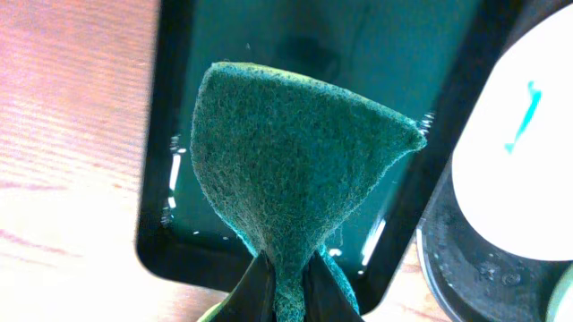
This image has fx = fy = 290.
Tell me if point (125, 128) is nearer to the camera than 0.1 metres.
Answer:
no
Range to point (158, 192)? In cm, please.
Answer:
approx. 21.1 centimetres
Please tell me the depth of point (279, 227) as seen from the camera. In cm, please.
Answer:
approx. 8.0 centimetres
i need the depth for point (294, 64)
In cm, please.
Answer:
approx. 19.6 centimetres
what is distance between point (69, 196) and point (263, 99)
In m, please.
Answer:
approx. 0.239 metres
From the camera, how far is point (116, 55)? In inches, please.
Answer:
approx. 7.8 inches
